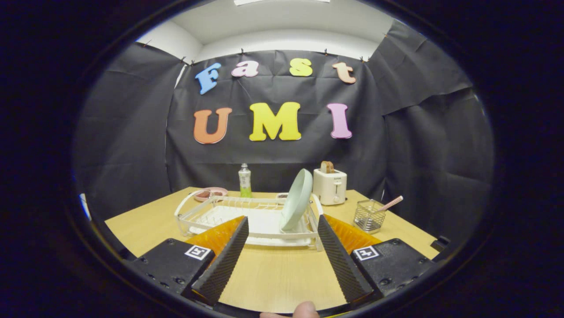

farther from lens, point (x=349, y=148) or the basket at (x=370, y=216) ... point (x=349, y=148)
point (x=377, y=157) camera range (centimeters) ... 90.0
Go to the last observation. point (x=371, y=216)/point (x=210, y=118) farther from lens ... point (x=210, y=118)
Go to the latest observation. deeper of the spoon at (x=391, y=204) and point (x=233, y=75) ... point (x=233, y=75)
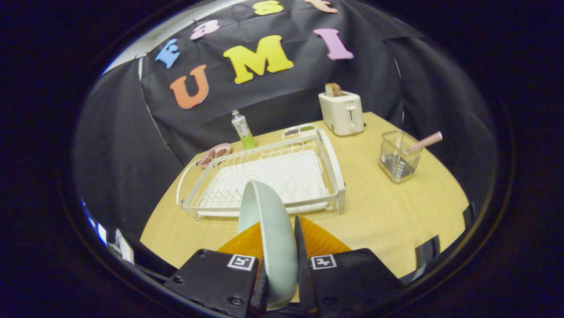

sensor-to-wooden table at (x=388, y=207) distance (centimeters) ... 23.0
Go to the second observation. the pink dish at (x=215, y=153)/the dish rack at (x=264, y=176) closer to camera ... dish rack
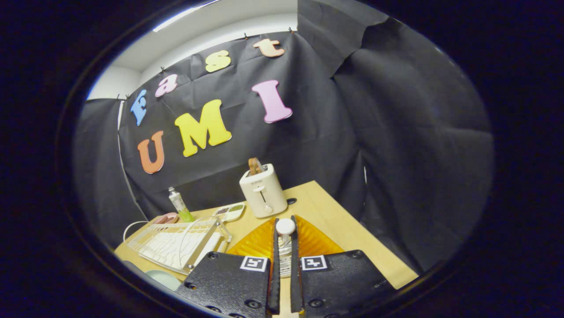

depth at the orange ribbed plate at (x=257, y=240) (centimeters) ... 9.2
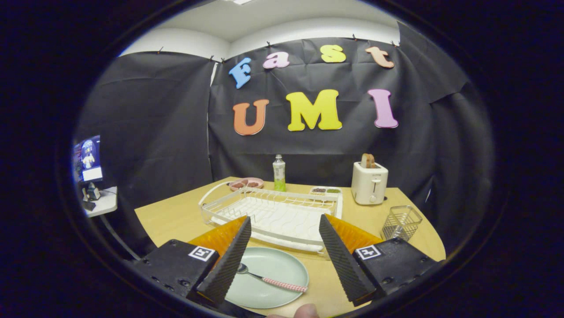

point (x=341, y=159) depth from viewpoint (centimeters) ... 79.6
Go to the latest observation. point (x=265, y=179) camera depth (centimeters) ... 95.9
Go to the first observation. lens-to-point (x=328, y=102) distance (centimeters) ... 90.1
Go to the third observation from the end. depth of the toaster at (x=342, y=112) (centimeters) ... 44.6
